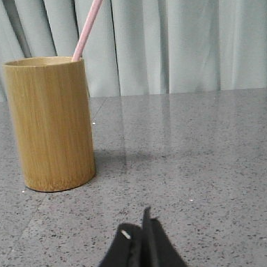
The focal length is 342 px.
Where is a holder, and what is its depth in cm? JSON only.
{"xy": [50, 123], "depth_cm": 33.6}
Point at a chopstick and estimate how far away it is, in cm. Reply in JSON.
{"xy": [87, 26], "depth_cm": 33.5}
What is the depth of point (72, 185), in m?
0.367
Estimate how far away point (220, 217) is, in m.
0.300
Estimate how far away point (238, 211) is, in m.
0.308
